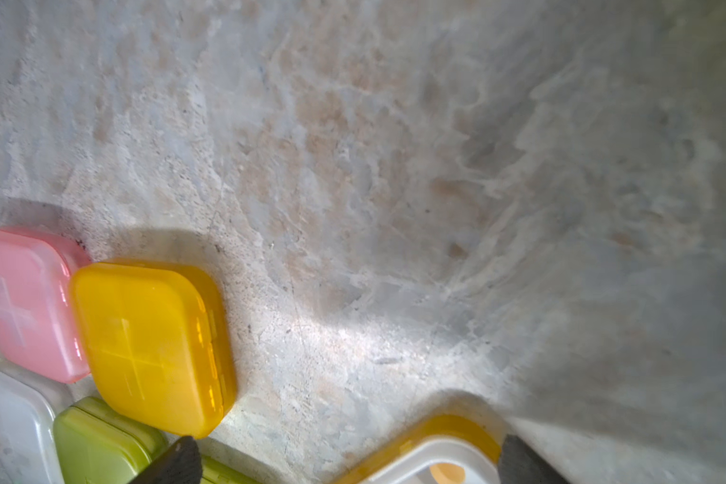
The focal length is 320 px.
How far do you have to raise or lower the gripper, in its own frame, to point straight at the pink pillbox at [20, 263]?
Up by 2.1 centimetres.
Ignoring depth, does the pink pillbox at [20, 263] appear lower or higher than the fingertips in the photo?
Higher.
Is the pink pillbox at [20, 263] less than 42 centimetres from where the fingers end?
Yes.
